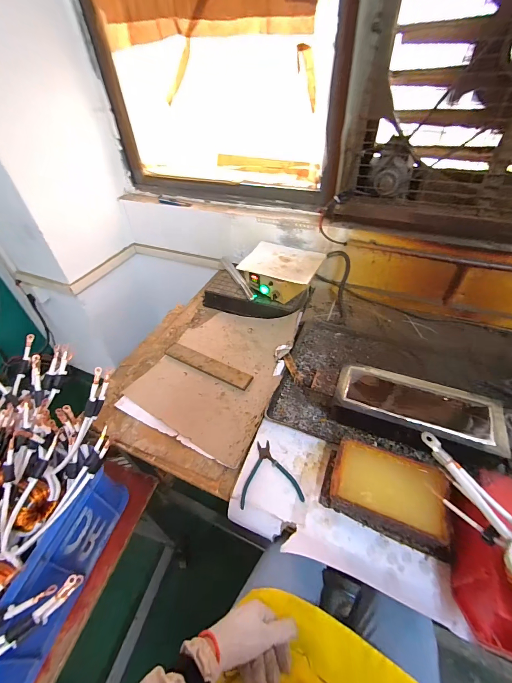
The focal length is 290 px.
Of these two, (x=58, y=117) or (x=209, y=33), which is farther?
(x=58, y=117)

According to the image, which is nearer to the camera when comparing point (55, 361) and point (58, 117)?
point (55, 361)

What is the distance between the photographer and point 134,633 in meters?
0.906

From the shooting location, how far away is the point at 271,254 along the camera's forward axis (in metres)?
1.044

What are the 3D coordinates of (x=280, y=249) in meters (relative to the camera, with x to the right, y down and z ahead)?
(0.087, -0.334, 1.063)

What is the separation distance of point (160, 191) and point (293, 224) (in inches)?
25.79

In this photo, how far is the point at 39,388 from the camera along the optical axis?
0.568 m

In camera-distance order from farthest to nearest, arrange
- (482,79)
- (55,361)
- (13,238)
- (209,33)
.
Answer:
(13,238), (209,33), (482,79), (55,361)

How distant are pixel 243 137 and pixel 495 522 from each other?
3.989 ft

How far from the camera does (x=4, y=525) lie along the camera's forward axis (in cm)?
48.8

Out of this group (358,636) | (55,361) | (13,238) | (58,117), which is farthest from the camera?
(13,238)

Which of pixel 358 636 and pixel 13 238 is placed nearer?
pixel 358 636

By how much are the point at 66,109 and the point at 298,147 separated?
859 mm

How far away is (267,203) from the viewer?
44.73 inches

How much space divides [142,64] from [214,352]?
1013 mm

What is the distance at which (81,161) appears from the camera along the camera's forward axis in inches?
46.11

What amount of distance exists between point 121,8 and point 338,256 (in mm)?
1031

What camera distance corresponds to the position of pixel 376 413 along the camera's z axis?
2.084 ft

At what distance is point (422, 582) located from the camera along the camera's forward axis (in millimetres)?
497

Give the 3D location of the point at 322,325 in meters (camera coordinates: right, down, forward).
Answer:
(0.216, -0.052, 0.962)

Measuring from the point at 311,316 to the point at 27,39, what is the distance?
1.254 meters

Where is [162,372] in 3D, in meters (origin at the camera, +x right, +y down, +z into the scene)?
(-0.286, 0.094, 0.899)

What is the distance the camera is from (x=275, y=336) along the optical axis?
3.153ft
